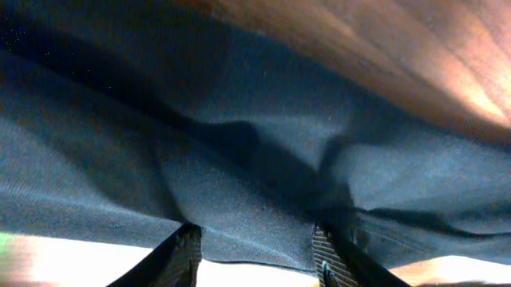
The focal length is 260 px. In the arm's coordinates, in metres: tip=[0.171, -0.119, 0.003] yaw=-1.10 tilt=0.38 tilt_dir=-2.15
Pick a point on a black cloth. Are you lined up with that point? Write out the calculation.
Black cloth: at (174, 123)
Where the gripper would land: (250, 214)
Gap right in the image ≈ -0.022 m
Gap up in the image ≈ 0.041 m
Image right, in the arm's axes = (cos(yaw), sin(yaw)) = (cos(-1.10), sin(-1.10)) = (0.454, -0.891)
Image up, in the arm's axes = (-sin(yaw), cos(yaw)) = (0.891, 0.454)
Move = gap right * image right + gap up * image up = -0.022 * (0.454, -0.891) + 0.041 * (0.891, 0.454) = (0.027, 0.038) m
New position = tip + move = (0.171, -0.119) + (0.027, 0.038) = (0.198, -0.081) m
Distance to move = sqrt(0.027^2 + 0.038^2) = 0.047 m
Lined up (within 0.02 m)? 0.047 >= 0.02, so no
